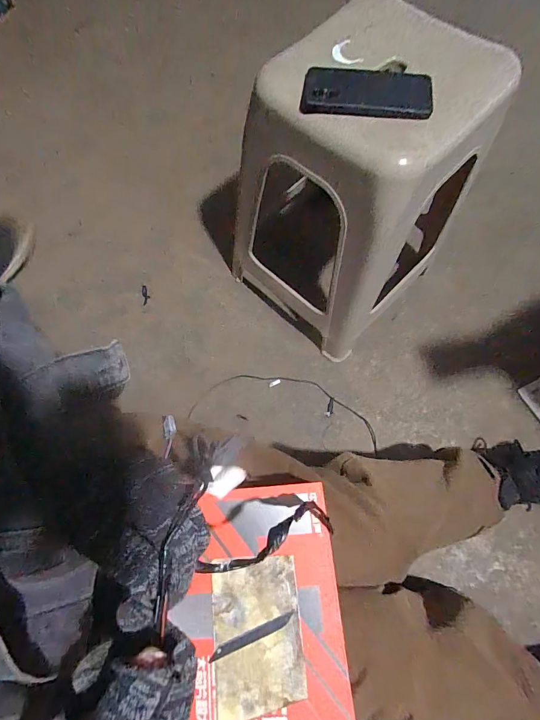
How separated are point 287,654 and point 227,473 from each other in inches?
6.14

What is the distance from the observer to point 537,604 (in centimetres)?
67.9

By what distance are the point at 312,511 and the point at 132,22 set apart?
1628 millimetres

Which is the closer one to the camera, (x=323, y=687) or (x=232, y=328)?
(x=323, y=687)

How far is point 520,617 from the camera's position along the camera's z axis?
0.666m

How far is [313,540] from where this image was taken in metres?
0.322

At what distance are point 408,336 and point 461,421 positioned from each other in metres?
0.216

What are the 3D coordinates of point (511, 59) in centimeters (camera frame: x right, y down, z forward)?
(28.6, -36.0, 47.1)

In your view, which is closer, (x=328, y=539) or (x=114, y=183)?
(x=328, y=539)

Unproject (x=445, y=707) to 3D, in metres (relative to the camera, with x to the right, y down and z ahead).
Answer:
(0.184, 0.371, 0.387)

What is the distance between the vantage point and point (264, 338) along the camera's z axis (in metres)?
0.844

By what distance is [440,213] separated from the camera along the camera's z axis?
80.1 cm

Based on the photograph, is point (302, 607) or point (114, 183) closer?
point (302, 607)

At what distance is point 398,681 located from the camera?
0.343 metres

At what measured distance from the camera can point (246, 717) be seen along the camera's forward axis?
27.4cm

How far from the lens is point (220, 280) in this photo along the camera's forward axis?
2.927 feet

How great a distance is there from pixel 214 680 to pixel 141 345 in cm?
69.8

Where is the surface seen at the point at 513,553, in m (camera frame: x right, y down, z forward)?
(0.461, 0.373, 0.716)

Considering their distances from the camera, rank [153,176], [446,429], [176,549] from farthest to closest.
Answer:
[153,176] > [446,429] > [176,549]

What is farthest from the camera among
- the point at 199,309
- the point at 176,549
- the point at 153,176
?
the point at 153,176

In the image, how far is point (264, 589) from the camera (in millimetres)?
307

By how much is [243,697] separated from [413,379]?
0.690 metres

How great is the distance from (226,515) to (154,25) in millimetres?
1536
